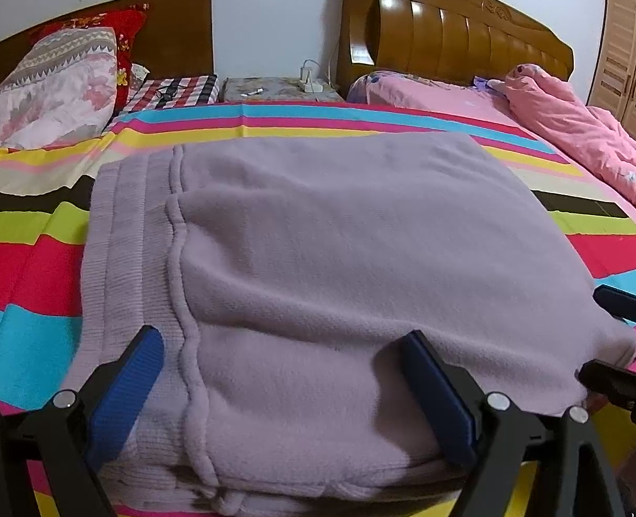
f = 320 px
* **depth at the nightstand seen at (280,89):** 48.0 in
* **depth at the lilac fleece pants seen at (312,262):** 5.2 in
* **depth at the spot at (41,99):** 26.7 in
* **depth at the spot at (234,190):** 5.9 in
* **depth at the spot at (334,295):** 4.9 in
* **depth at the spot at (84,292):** 4.4 in
